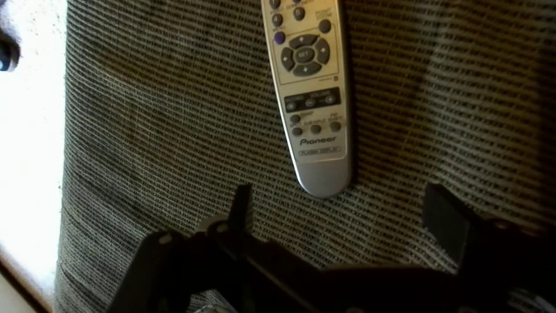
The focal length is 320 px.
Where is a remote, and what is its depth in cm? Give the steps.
Position in the image: (304, 25)
Opposite edges: (278, 100), (348, 92)
Apparent span = sqrt((348 - 278)^2 + (100 - 92)^2) = 70 px
Actual span ≈ 4.3 cm
Distance from the camera = focal length * actual span / apparent span = 320 * 4.3 / 70 = 19.7 cm
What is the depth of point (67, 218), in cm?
35.7
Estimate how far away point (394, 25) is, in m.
0.181
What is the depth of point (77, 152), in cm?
31.7
